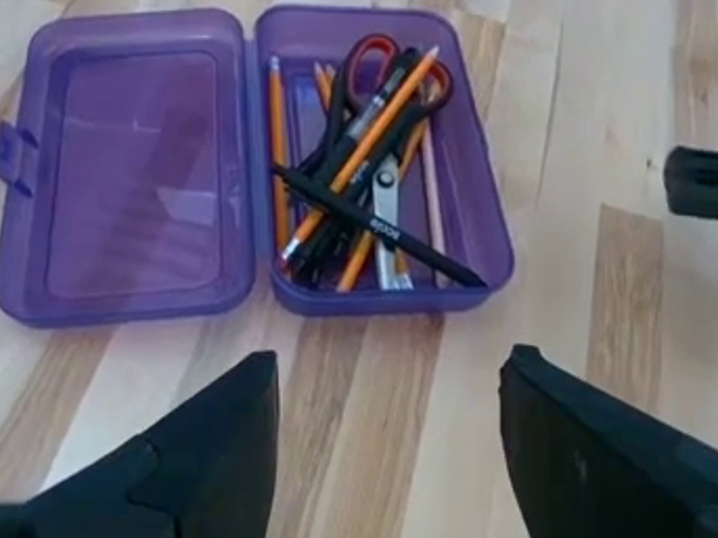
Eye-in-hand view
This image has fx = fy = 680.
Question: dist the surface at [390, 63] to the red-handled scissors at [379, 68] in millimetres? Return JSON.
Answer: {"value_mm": 11}

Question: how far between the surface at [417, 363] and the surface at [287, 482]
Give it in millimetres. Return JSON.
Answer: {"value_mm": 99}

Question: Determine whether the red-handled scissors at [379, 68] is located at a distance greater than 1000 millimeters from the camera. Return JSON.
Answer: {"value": false}

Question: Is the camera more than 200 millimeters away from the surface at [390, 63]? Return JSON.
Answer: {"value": true}

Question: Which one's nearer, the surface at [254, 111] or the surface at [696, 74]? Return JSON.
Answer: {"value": "surface at [254, 111]"}

